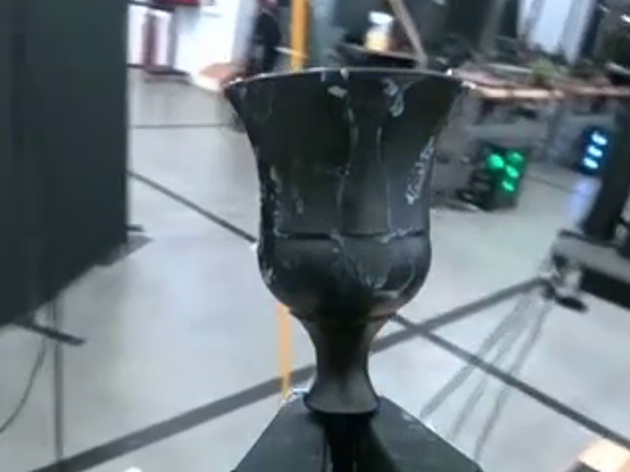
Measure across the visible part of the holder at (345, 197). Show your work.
Real size ≈ 4.7 cm
Edges: (345, 68), (345, 407)
Size in the image = 407 - 68 = 339 px
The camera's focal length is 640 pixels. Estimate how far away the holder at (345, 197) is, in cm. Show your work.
Depth = focal length · real size / size in the image = 640 · 4.7 / 339 = 8.9 cm
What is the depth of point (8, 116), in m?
2.06
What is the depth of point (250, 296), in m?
2.83
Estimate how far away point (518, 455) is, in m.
2.06
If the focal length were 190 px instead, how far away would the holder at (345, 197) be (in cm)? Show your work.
Depth = focal length · real size / size in the image = 190 · 4.7 / 339 = 2.6 cm
